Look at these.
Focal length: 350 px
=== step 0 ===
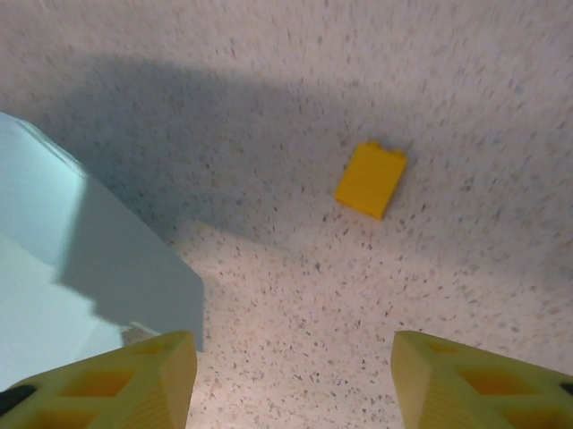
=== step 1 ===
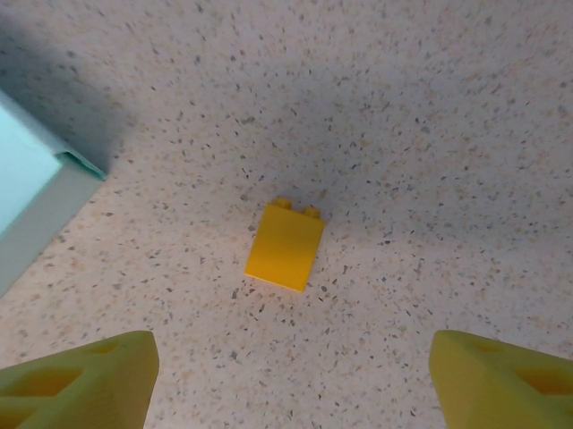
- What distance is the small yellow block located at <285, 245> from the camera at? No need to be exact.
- 176 millimetres
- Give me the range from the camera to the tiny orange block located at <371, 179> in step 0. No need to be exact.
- 211 millimetres
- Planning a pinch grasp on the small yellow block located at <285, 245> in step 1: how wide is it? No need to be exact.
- 31 millimetres
